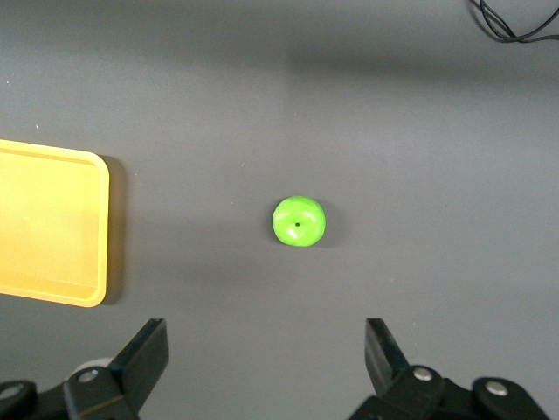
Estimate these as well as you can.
Were the tray located at (53, 187) exchanged with an item placed at the very middle of the picture, in which direction, left or right, would the item be carried?
Answer: left
Which way should I slide the crop box to centre the tray located at (53, 187), right or left?
Answer: left
